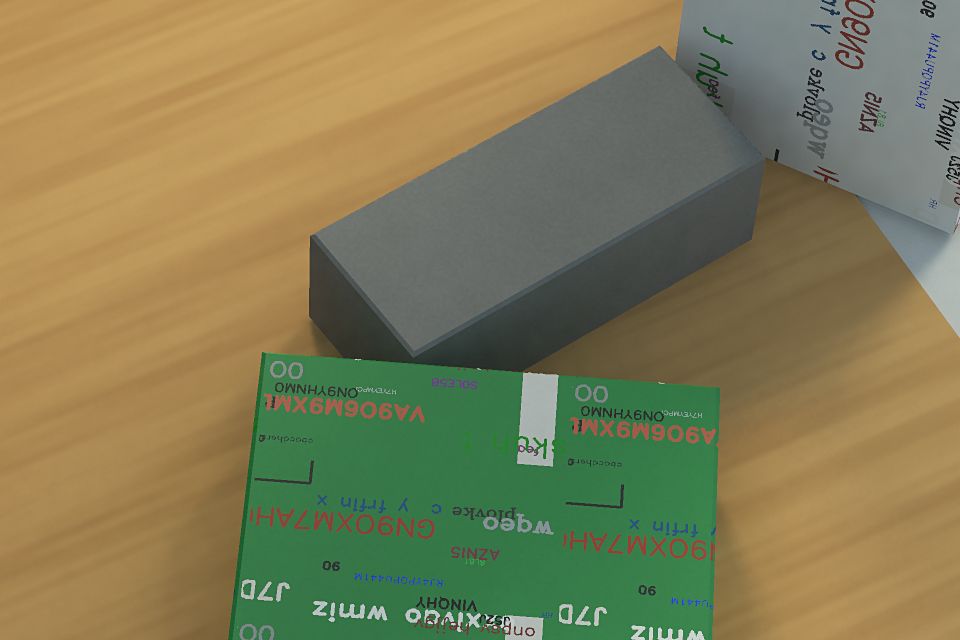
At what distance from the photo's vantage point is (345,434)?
66.7cm

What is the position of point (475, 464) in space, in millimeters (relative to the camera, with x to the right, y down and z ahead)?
(-1, 26, 664)

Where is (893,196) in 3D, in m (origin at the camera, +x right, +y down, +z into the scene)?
(0.080, -0.024, 0.731)

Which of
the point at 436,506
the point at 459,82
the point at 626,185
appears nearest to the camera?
the point at 436,506

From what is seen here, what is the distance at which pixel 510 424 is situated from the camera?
669 mm

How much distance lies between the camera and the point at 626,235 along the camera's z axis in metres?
0.695

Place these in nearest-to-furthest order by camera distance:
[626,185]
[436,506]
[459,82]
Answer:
[436,506]
[626,185]
[459,82]

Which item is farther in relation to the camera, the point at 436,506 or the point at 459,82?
the point at 459,82

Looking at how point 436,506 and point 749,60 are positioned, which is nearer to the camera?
point 436,506

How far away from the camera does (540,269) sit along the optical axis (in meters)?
0.689

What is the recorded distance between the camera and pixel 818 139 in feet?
2.389

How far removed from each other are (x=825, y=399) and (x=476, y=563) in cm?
9.0

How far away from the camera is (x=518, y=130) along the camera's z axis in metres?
0.707

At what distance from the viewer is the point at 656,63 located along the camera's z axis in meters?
0.718

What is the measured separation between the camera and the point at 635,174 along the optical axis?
2.306 ft

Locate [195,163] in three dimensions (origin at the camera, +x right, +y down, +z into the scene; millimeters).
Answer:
(-56, -31, 734)

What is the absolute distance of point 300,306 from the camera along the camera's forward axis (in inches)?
28.16

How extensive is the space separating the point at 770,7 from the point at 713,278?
0.179ft

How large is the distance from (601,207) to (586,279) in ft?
0.045

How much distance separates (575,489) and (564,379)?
0.023 metres

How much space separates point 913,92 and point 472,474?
116 mm

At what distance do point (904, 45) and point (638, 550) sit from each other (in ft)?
0.367
